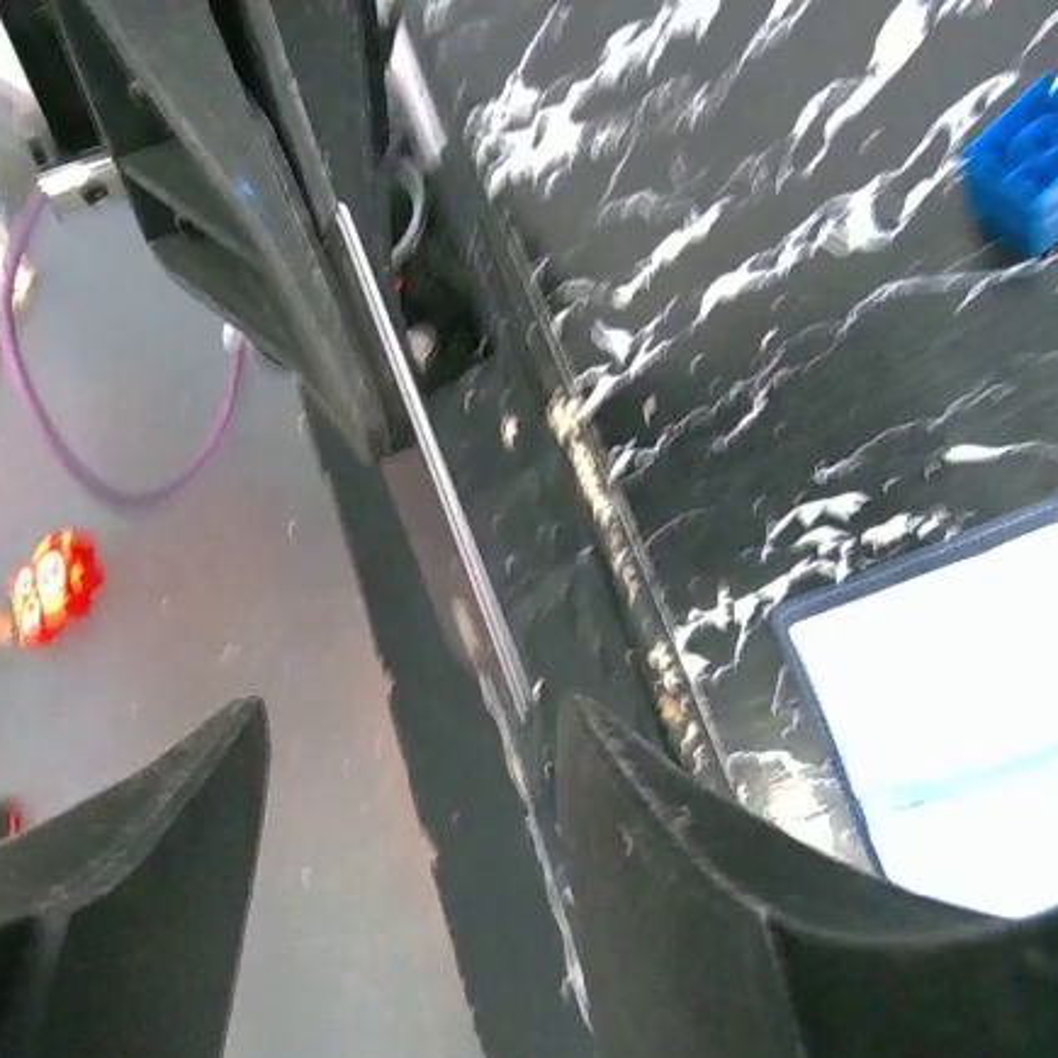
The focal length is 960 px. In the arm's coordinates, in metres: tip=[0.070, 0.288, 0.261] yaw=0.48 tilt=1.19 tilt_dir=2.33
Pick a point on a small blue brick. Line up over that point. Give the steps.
Small blue brick: at (1042, 169)
Going straight down, the gripper lands at: (796, 784)
Error right in the image ≈ 0.103 m
Error up in the image ≈ 0.190 m
Image right, in the arm's axes = (cos(yaw), sin(yaw)) = (cos(0.48), sin(0.48)) = (0.887, 0.462)
Image up, in the arm's axes = (-sin(yaw), cos(yaw)) = (-0.462, 0.887)
Move = error right × image right + error up × image up = 0.103 × (0.887, 0.462) + 0.190 × (-0.462, 0.887) = (0.004, 0.216) m
Goal = tip + move = (0.070, 0.288) + (0.004, 0.216) = (0.074, 0.504) m
Length of the move = √(0.004² + 0.216²) = 0.216 m
Lined up already (within 0.02 m)? 0.216 ≥ 0.02, so no
